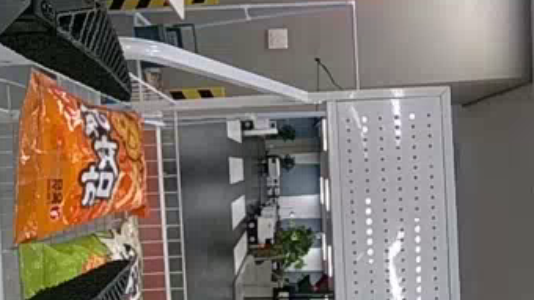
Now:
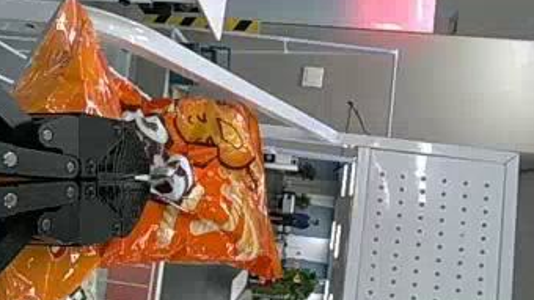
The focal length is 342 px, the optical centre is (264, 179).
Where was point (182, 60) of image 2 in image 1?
[190, 61]
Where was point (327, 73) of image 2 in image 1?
[291, 33]
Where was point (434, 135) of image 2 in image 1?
[396, 77]
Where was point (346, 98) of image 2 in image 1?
[312, 55]
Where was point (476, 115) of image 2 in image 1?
[436, 51]
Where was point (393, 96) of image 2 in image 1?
[357, 45]
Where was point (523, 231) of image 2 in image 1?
[492, 153]
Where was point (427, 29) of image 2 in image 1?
out of view
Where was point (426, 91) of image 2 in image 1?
[387, 36]
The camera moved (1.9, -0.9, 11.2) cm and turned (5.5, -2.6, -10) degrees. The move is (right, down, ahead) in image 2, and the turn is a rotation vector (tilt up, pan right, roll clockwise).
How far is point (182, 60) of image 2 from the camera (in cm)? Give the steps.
Match in image 1: (190, 61)
Lens distortion: small
With the camera's turn undone = (190, 61) rotated by (-5.5, 2.6, 10) degrees = (226, 88)
Parallax in x = 226 - 182 = 44 px
Pixels from centre = 226 - 264 = -38 px
Depth = (focal length * move right - pixels from centre * move ahead) / parallax = (342 * 1.9 - (-38) * 11.2) / 44 = (649.8 - (-425.6)) / 44 = 1075.4 / 44 = 24.4 cm
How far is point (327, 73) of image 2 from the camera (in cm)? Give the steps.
Match in image 1: (291, 33)
Lens distortion: small
With the camera's turn undone = (291, 33) rotated by (-5.5, 2.6, 10) degrees = (327, 77)
Parallax in y = 77 - 73 = 4 px, too small to triangulate
Depth ≈ 208.4 cm
